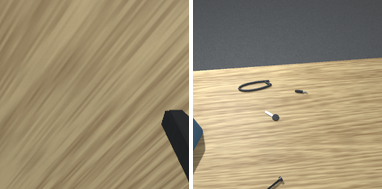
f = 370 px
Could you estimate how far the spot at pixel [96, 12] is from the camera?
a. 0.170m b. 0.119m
a
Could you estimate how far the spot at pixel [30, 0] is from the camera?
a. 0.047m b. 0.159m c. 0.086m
b
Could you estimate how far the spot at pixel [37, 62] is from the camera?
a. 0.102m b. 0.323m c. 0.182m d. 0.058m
c
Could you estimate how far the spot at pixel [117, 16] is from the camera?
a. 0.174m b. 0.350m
a
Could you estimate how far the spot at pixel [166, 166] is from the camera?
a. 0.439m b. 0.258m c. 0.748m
b
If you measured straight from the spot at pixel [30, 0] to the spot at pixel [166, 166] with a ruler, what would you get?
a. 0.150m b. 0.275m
a
